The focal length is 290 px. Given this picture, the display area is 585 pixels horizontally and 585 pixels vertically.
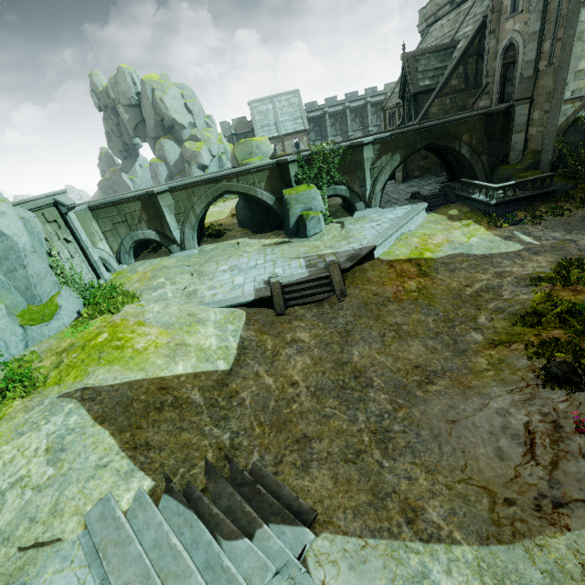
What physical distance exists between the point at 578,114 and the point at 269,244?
67.6 ft

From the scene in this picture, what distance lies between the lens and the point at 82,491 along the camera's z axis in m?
6.73

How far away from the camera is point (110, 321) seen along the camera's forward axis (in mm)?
12406

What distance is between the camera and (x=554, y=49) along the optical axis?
17.3 meters

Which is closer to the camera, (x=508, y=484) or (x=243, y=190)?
(x=508, y=484)

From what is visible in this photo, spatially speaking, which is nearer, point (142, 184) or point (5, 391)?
point (5, 391)

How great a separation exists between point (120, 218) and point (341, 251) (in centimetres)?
1619

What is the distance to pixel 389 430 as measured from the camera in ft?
26.7

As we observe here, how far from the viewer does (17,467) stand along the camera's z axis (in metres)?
7.45

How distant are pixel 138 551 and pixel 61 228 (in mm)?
18146

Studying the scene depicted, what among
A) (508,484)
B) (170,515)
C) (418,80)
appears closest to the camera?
(508,484)

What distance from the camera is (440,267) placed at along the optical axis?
49.1 feet

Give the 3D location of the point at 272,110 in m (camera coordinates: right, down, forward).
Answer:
(-3.25, -30.12, 48.31)

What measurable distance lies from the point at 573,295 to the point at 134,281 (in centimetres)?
2223

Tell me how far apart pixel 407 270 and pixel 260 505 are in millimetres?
12203

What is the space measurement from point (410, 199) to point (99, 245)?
23.4 metres

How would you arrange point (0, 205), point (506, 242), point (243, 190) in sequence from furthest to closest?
point (243, 190) > point (506, 242) > point (0, 205)

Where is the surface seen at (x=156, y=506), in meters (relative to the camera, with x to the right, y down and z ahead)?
(-3.05, 4.81, 6.57)

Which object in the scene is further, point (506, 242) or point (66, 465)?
point (506, 242)

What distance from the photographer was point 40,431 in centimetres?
806

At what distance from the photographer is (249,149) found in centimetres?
2242

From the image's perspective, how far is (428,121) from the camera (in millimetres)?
22594

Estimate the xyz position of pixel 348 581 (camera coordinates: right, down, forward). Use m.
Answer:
(1.01, 5.21, 5.27)
